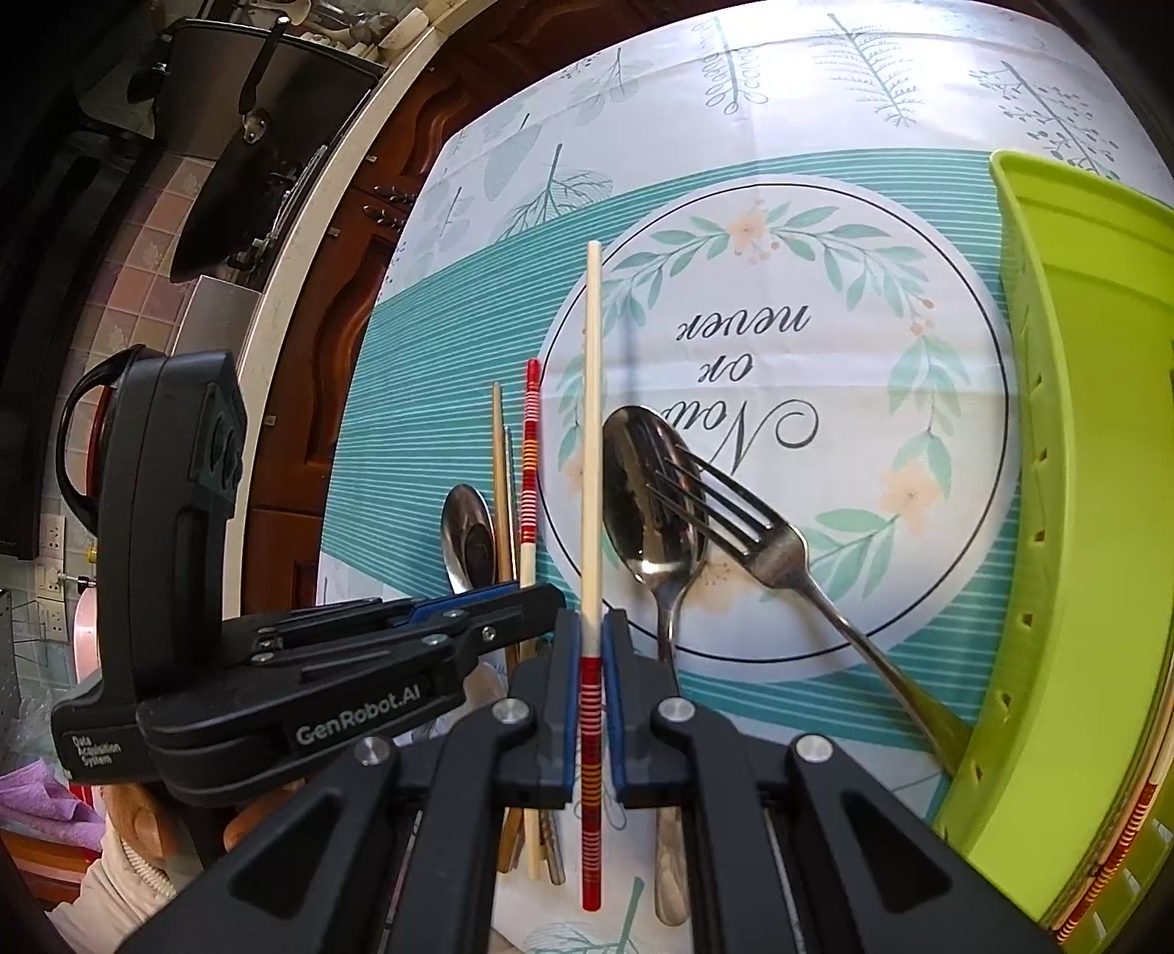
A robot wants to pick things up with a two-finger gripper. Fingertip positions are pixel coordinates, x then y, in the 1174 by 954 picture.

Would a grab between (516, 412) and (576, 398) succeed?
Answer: No

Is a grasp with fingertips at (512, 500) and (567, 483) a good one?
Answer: Yes

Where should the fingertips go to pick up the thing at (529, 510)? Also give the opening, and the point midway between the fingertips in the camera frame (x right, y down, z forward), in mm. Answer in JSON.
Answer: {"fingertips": [[514, 494], [564, 477]], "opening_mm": 30, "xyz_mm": [-22, -8, 193]}

